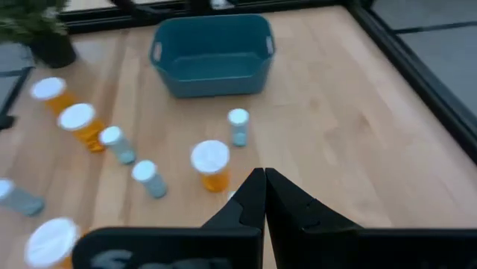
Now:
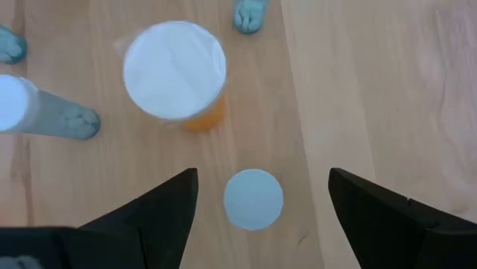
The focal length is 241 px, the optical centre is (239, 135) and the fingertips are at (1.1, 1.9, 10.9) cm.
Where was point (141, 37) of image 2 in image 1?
[200, 145]
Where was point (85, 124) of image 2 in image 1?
[162, 189]
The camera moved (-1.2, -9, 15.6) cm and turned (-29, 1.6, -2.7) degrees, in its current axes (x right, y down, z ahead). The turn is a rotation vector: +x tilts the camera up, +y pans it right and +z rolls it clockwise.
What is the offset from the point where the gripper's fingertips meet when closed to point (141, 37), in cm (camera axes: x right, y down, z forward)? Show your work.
Match in image 1: (200, 145)
Lens distortion: small
With the camera's turn undone = (200, 145) rotated by (29, -1.6, 2.7) degrees = (190, 11)
Disparity in x = 190 − 141 = 49 px
Pixels from centre = 190 − 239 = -49 px
Depth = (focal length × move right − pixels from centre × move ahead) / disparity = (241 × (-1.2) − (-49) × 15.6) / 49 = (-289.2 − (-764.4)) / 49 = 475.2 / 49 = 9.7 cm
Right of the camera = (x − centre x) × depth / focal length = (141 − 239) × 9.7 / 241 = -3.9 cm
Down from the camera = (y − centre y) × depth / focal length = (37 − 135) × 9.7 / 241 = -3.9 cm
From the fingertips = (right, down, depth) − fingertips = (-3.9, -3.9, 9.7) − (1.1, 1.9, 10.9) = (-5.0, -5.8, -1.2) cm
Would closing now pinch that exact spot? no
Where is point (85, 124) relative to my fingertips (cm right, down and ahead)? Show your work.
Match in image 1: (162, 189)
Lens distortion: small
With the camera's turn undone = (162, 189) rotated by (29, -1.6, 2.7) degrees = (153, 60)
Disparity in x = 153 − 85 = 68 px
Pixels from centre = 153 − 239 = -86 px
Depth = (focal length × move right − pixels from centre × move ahead) / disparity = (241 × (-1.2) − (-86) × 15.6) / 68 = (-289.2 − (-1341.6)) / 68 = 1052.4 / 68 = 15.5 cm
Right of the camera = (x − centre x) × depth / focal length = (85 − 239) × 15.5 / 241 = -9.9 cm
Down from the camera = (y − centre y) × depth / focal length = (124 − 135) × 15.5 / 241 = -0.7 cm
From the fingertips = (right, down, depth) − fingertips = (-9.9, -0.7, 15.5) − (1.1, 1.9, 10.9) = (-11.0, -2.6, 4.6) cm
Would closing now pinch that exact spot? no
